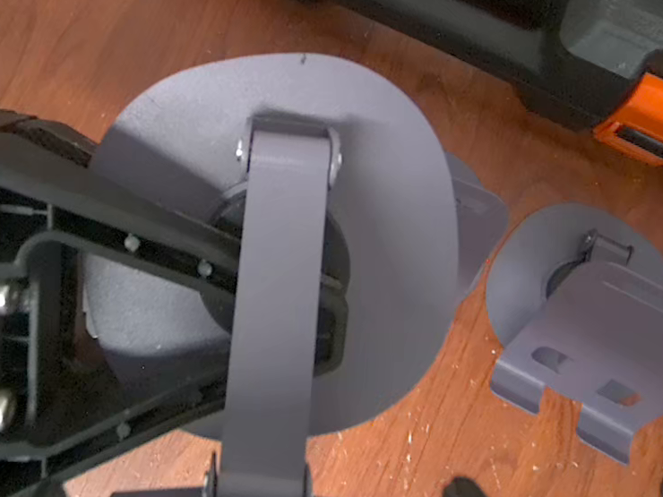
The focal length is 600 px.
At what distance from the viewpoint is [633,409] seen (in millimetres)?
270

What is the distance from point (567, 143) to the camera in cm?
32.0

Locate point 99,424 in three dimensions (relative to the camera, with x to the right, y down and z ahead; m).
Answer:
(-0.047, 0.032, 0.121)

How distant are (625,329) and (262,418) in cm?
18.5

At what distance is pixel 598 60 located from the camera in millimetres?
248

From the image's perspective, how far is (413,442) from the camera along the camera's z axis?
302 millimetres

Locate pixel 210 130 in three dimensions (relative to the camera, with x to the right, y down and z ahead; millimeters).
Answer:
(-25, -23, 120)

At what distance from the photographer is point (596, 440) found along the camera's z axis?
10.83 inches

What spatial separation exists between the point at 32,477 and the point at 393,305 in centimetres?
8.1

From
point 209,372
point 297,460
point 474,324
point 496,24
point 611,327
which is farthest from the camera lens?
point 474,324

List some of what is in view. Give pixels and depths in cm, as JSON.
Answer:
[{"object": "grey sheet-metal phone stand", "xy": [271, 242], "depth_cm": 10.2}]

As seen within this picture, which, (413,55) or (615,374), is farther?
(413,55)

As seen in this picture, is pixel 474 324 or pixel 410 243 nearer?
pixel 410 243

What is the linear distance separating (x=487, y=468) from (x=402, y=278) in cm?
19.6

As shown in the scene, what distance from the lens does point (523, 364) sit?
0.906 ft

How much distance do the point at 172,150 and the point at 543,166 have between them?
24.2 centimetres

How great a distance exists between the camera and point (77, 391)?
12.7 cm

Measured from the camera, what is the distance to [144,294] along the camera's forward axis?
0.411ft
